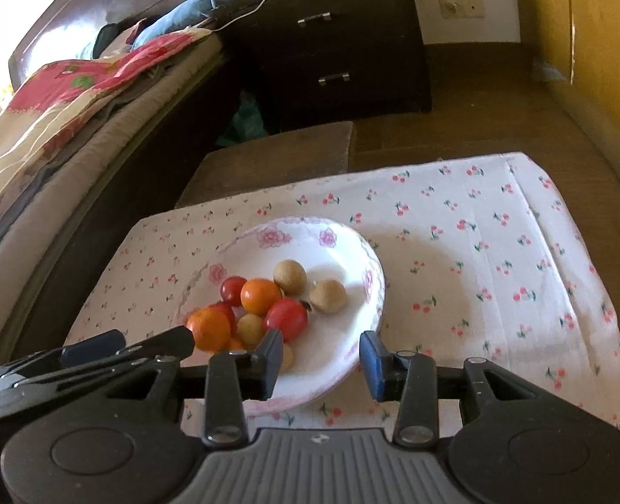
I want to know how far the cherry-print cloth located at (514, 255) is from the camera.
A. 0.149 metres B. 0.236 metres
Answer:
B. 0.236 metres
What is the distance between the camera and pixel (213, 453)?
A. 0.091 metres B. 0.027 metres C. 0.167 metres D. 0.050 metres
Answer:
D. 0.050 metres
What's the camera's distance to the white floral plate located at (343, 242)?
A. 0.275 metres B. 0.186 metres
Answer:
A. 0.275 metres
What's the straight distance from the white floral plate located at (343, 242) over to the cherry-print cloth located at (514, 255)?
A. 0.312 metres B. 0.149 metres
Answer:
B. 0.149 metres
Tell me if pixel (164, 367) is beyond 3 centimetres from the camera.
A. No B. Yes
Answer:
B. Yes
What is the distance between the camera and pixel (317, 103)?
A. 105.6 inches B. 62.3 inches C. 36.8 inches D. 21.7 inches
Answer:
C. 36.8 inches
